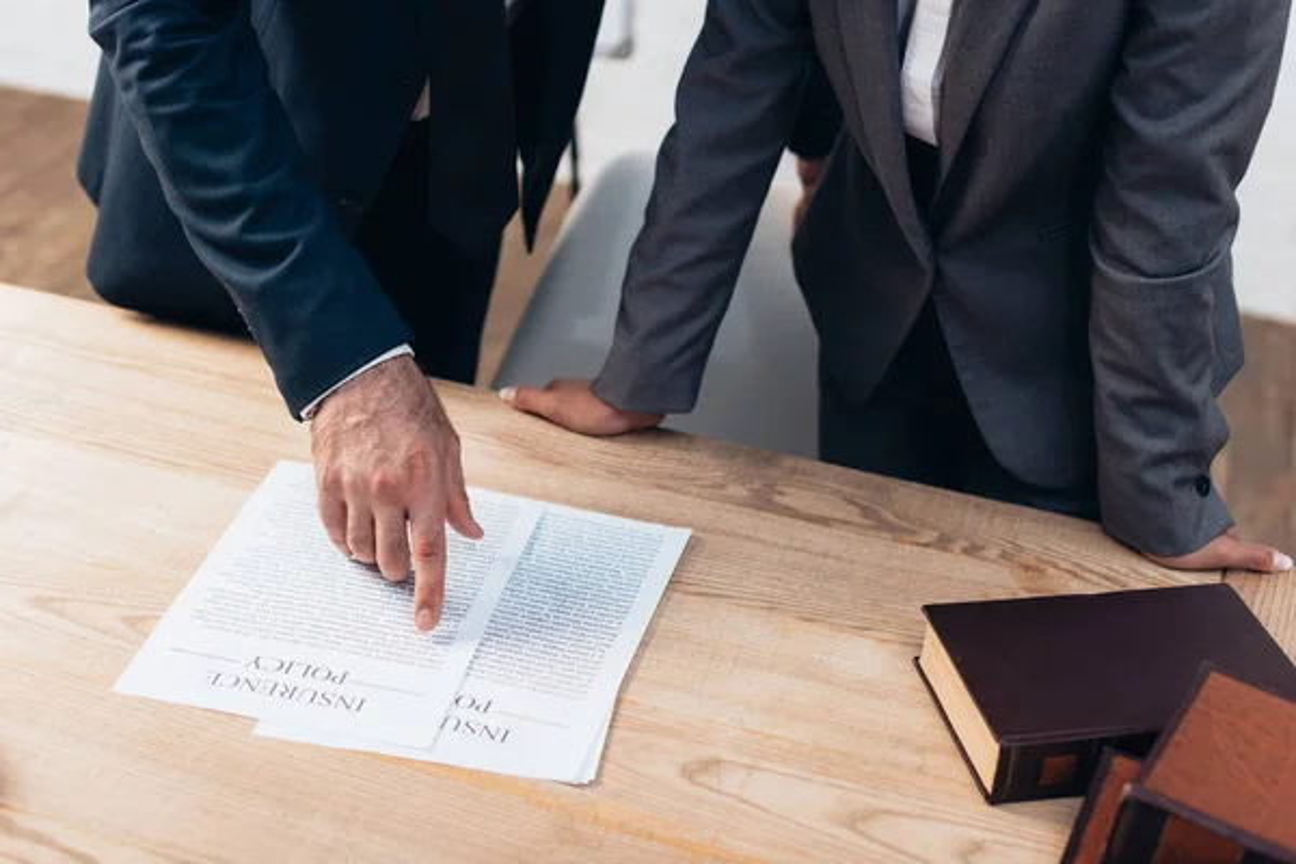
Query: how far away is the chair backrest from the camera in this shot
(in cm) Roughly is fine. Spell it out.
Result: One hundred ninety-one centimetres
